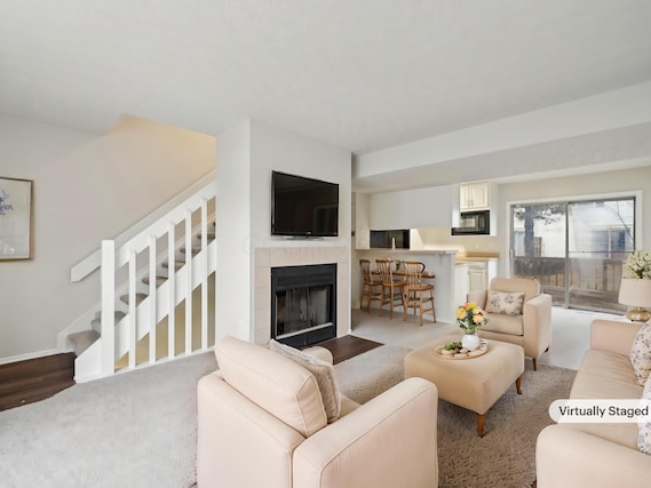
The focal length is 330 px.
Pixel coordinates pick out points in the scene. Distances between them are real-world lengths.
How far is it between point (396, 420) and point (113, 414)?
6.87 feet

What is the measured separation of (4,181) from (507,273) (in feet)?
25.5

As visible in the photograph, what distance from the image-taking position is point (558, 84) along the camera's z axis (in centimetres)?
271

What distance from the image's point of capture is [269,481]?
3.50ft

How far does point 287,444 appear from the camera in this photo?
3.41ft

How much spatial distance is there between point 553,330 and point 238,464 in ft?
16.2

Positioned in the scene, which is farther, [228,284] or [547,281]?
[547,281]

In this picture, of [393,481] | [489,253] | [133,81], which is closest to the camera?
[393,481]

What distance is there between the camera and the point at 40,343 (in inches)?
136

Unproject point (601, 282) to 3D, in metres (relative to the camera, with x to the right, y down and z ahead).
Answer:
(4.75, 0.67, 5.87)

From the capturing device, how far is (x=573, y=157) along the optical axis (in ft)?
12.0

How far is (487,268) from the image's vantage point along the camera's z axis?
20.8ft

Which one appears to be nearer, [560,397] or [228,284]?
[560,397]

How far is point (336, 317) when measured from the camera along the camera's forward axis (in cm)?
428

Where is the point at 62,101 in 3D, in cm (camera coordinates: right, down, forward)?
(-237, -129, 290)

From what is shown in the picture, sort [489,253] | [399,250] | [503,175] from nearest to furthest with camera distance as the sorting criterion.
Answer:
[503,175], [399,250], [489,253]

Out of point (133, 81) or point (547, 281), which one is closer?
point (133, 81)

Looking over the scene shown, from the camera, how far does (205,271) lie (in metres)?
3.73

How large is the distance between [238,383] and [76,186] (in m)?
3.65

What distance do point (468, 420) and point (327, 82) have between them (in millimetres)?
2671

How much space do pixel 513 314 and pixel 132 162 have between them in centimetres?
484

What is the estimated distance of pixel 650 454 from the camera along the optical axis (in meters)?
1.16

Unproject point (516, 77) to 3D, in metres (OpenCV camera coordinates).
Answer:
(1.47, -1.28, 2.60)
